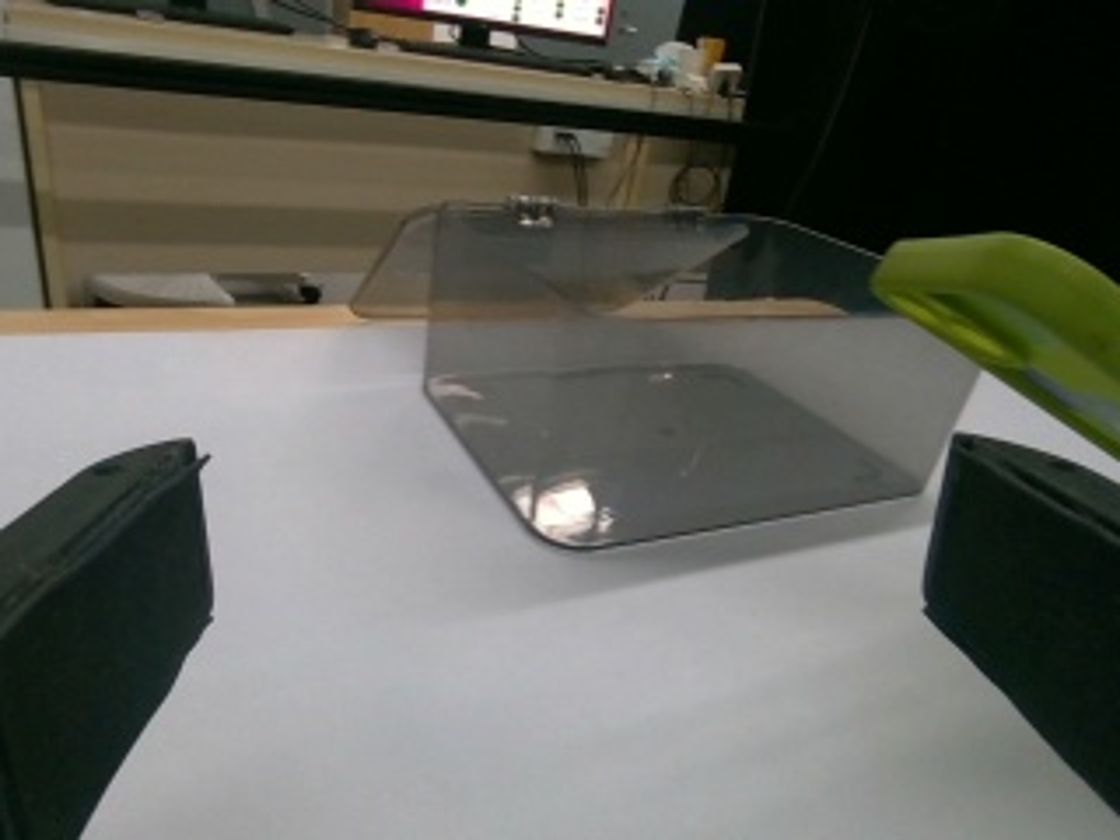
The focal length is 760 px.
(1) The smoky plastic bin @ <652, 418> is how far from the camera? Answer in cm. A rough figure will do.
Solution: approx. 28cm
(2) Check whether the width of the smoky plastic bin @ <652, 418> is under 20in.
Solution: yes
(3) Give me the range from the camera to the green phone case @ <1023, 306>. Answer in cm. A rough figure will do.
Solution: approx. 16cm
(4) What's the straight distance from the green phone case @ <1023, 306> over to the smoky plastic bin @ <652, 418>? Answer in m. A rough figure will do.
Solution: approx. 0.13m
